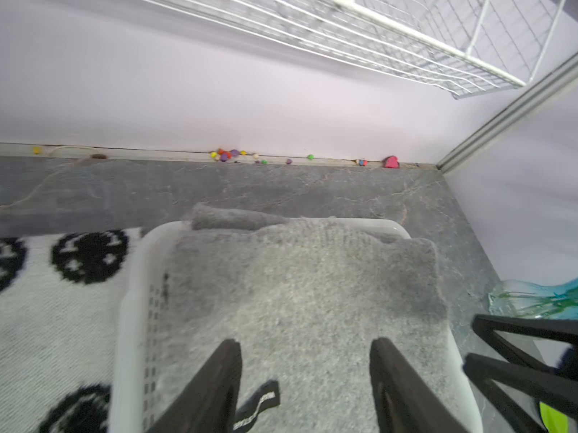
In the gripper's forward direction, the gap from the tips to the black-and-white patterned cloth at pixel (27, 300) measures 9.6 centimetres.
The gap from the gripper tips to the grey folded scarf at pixel (309, 293) is around 14.4 centimetres.
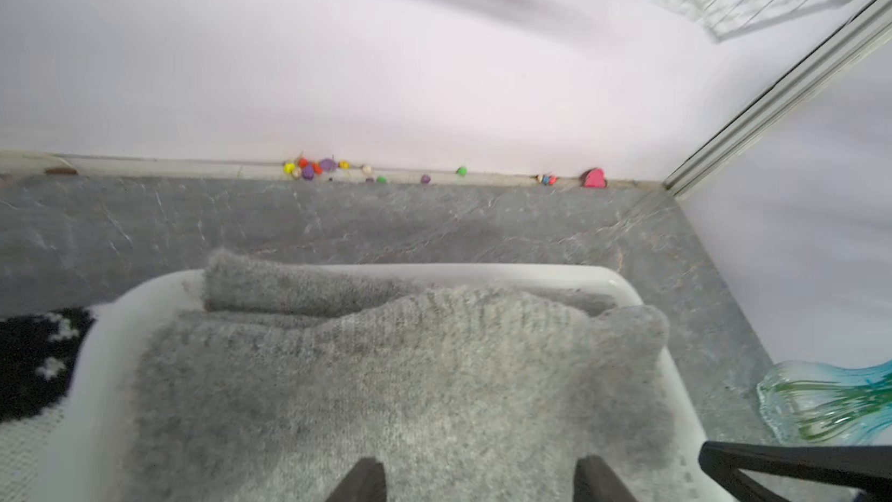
In the gripper's forward direction, the gap from the tips to the folded grey fuzzy knit scarf at pixel (399, 399) measures 7.1 centimetres.
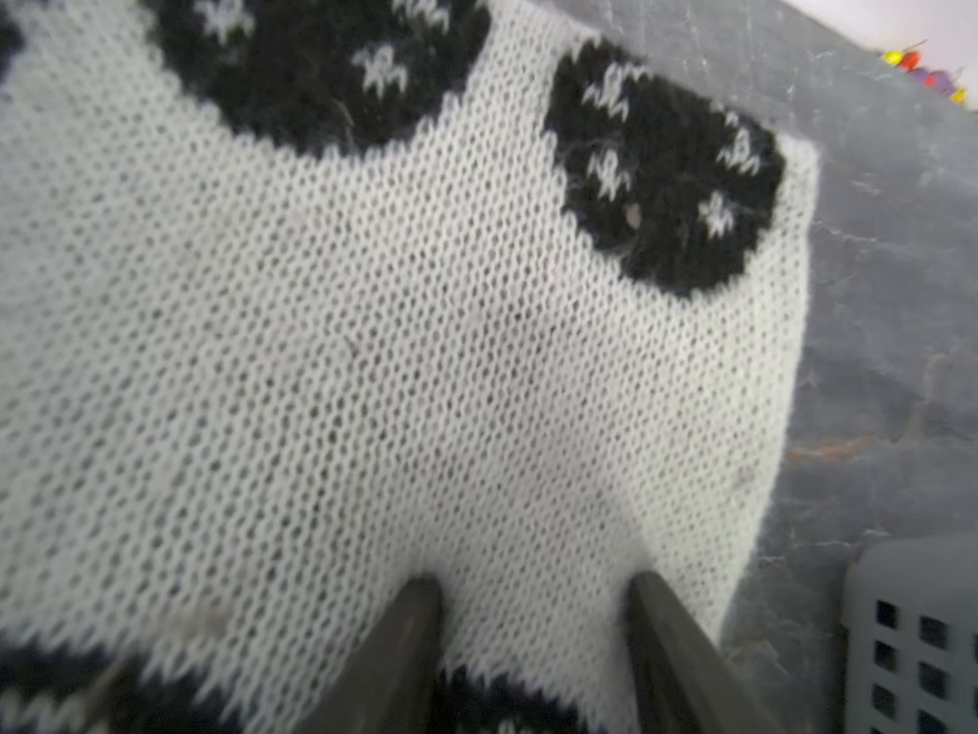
In the gripper's forward direction, the gap from the tips to the black-and-white scarf at pixel (381, 350) measures 1.5 centimetres.
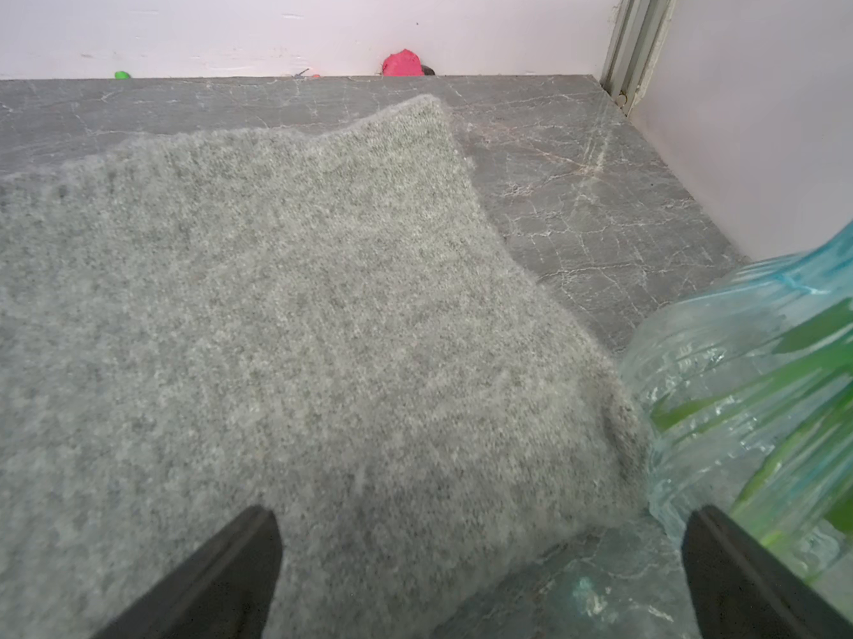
In the gripper's forward direction, the gap from the tips to the grey scarf at pixel (259, 327) measures 6.8 centimetres.
